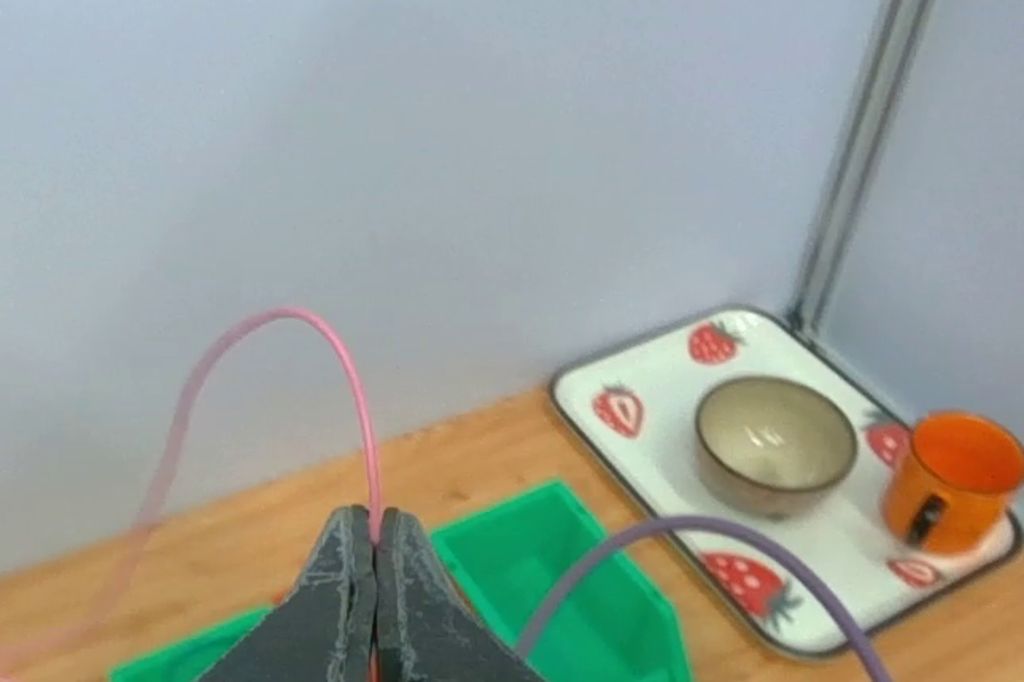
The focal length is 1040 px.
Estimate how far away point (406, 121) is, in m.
0.733
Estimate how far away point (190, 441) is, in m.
0.842
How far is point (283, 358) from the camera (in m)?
0.829
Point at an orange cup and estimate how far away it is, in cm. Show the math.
Location: (959, 479)
Edge pixels: (928, 551), (984, 419)
Size in the image = √((984 − 928)² + (551 − 419)²) = 143 px
Real size ≈ 11.4 cm
Distance = focal length × real size ÷ size in the image = 1040 × 11.4 ÷ 143 = 82.9 cm
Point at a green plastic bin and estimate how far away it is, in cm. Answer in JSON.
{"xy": [612, 649], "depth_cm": 77.6}
